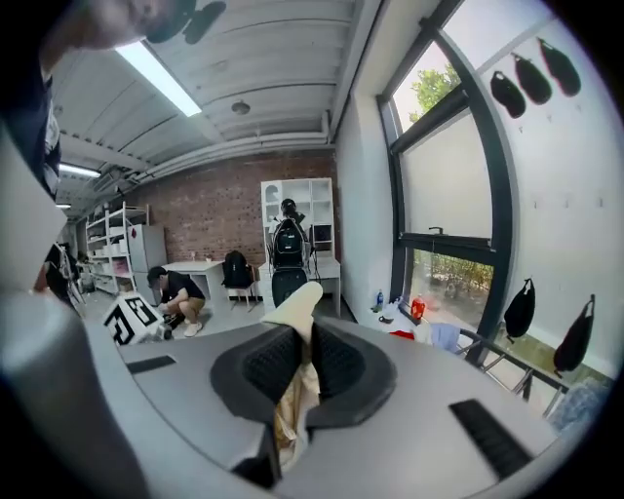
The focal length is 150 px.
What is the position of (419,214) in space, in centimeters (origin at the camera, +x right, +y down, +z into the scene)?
(86.8, -24.5, 97.6)

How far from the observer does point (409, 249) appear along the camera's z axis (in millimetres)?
1187

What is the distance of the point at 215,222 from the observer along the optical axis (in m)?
2.314

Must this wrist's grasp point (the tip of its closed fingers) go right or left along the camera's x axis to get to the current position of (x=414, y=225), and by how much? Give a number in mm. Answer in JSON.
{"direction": "right", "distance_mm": 877}

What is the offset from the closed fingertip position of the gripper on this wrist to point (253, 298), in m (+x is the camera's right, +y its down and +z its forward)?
(-0.948, 0.874, 2.329)

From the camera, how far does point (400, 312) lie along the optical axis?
1.177 meters

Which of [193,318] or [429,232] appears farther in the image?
[193,318]

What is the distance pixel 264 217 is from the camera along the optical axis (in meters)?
2.021

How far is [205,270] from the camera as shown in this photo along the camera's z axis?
186.2cm

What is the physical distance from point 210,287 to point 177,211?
5.513 ft

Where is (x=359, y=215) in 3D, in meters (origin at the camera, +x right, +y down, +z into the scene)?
(0.537, -0.320, 1.486)

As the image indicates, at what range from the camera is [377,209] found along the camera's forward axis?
1.232 m

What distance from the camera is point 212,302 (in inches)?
79.00

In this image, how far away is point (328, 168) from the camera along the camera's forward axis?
222.9 cm

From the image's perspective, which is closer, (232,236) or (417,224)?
(417,224)

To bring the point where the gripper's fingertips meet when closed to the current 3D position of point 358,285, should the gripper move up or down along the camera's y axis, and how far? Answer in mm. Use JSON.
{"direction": "down", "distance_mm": 387}

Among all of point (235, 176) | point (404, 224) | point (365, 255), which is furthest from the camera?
point (235, 176)

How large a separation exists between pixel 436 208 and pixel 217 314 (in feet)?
9.396

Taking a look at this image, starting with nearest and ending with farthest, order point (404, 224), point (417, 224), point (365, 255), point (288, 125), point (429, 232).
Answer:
point (429, 232) < point (417, 224) < point (404, 224) < point (365, 255) < point (288, 125)

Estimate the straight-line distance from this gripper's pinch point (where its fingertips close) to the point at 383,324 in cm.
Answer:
130.6

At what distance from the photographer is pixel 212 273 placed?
2.013m

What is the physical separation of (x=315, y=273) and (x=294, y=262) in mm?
510

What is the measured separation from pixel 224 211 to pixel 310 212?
148.0cm

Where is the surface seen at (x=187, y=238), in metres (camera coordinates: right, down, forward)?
(-2.278, -0.151, 2.336)

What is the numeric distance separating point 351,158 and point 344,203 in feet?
2.034

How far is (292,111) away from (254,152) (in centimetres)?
88.1
